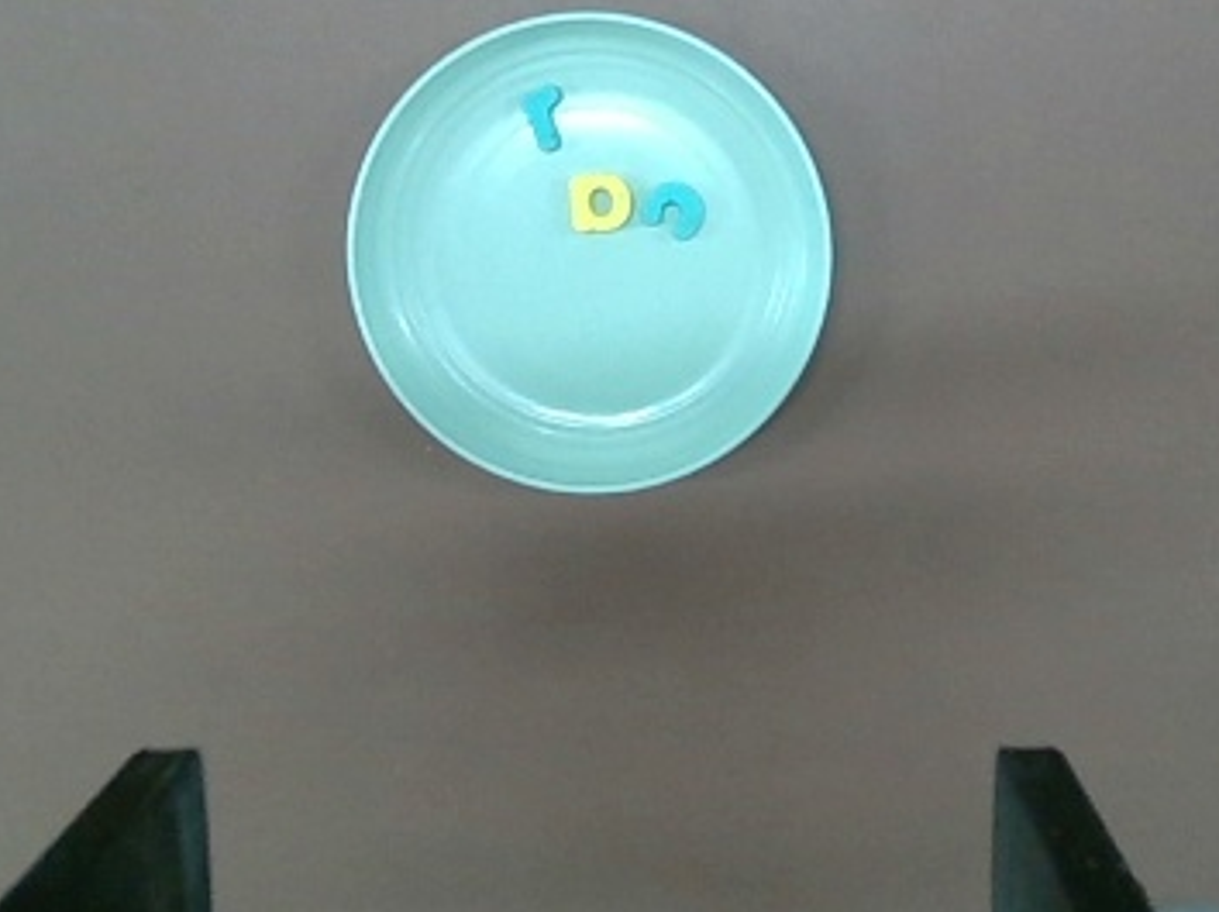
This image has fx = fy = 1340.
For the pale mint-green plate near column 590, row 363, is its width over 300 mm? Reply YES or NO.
NO.
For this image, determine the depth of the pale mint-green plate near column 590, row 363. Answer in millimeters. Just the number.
568
